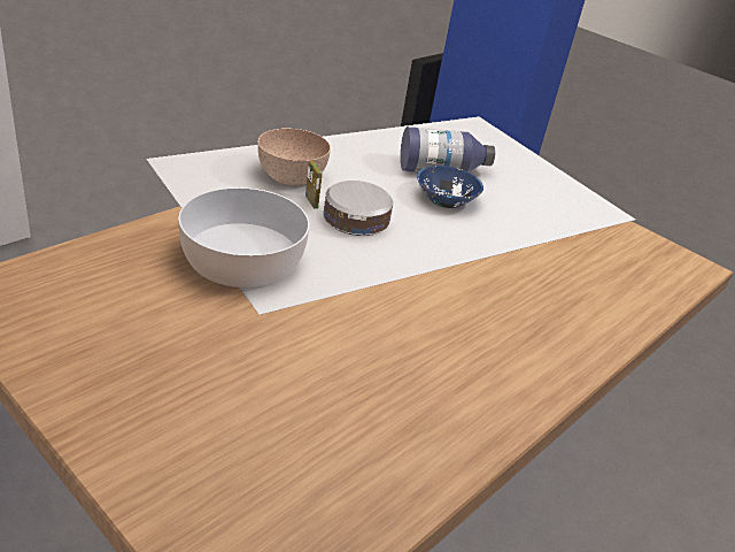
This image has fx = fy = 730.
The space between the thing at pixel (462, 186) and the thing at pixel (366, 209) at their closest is 6 centimeters.
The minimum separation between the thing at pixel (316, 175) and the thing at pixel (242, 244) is 7 centimeters.
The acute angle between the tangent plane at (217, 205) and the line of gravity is 6 degrees.
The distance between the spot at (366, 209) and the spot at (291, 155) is 20 centimeters.
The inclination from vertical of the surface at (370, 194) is 90 degrees.
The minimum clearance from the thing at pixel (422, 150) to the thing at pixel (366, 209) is 10 centimeters.
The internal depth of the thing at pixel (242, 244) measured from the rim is 4 centimeters.
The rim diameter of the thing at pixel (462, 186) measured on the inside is 8 centimeters.
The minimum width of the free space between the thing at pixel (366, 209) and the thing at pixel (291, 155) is 4 centimeters.
